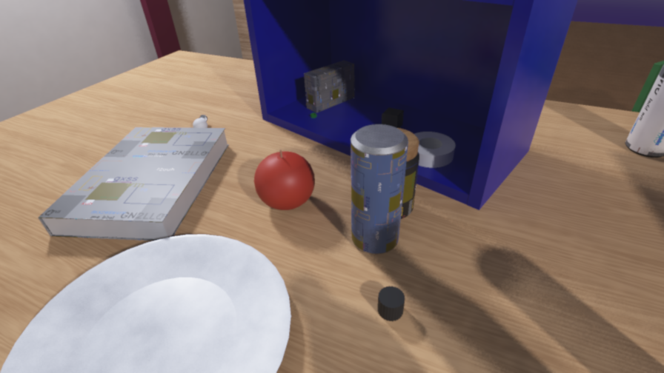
Question: If you measured from the camera, how much farther would the box at (329, 86) be than the book at (138, 186)? Answer in a sentence.
Answer: My estimate is 17.6 centimeters.

Question: Estimate the distance between the camera and the block at (393, 117). Tell me briefly.
Answer: Depth: 58.3 centimeters.

Question: Given the can at (377, 186) and the surface at (347, 0), return the one closer to the camera. Answer in a sentence.
Answer: I'd say the can at (377, 186).

Question: camera to the surface at (555, 54) distance pls
Tell me briefly.
Answer: Depth: 45.8 centimeters.

Question: Which lies at a shorter distance from the camera: the surface at (390, 169) or the surface at (8, 139)? Answer in a sentence.
Answer: The surface at (390, 169) is closer.

